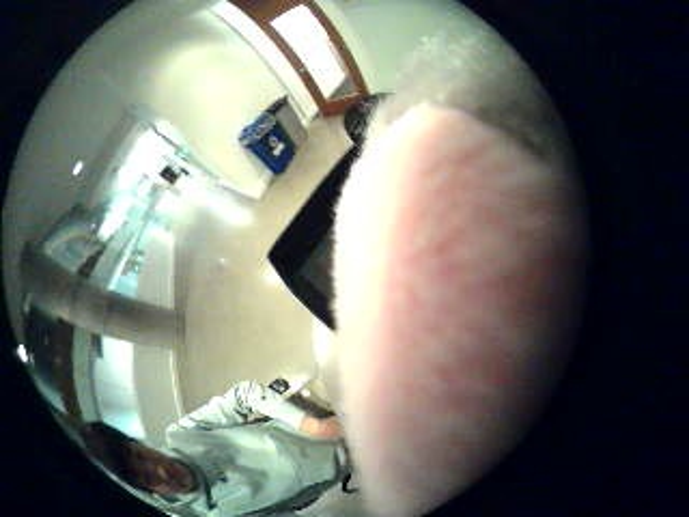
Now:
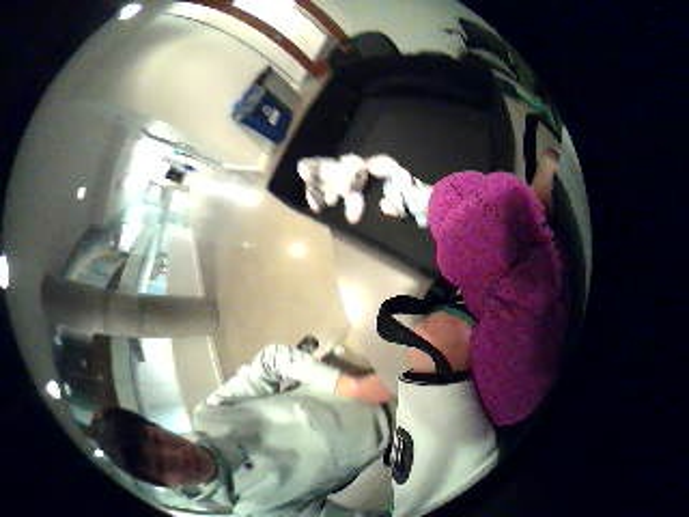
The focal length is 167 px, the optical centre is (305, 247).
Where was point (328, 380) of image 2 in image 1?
[294, 418]
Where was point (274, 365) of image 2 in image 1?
[246, 399]
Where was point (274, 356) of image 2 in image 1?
[247, 392]
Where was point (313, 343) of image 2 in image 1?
[283, 385]
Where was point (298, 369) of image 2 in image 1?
[268, 406]
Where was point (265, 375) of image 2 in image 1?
[237, 407]
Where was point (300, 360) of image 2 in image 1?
[271, 399]
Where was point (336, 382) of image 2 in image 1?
[302, 421]
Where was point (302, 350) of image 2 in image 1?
[273, 389]
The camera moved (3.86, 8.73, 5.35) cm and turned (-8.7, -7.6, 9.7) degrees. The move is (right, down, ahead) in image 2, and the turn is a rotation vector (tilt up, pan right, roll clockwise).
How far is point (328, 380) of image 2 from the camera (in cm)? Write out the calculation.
In image 1: (294, 418)
Lens distortion: too large to triangulate
Estimated depth ~ 36.4 cm
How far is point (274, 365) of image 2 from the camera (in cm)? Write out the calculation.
In image 1: (246, 399)
Lens distortion: too large to triangulate
Estimated depth ~ 41.9 cm
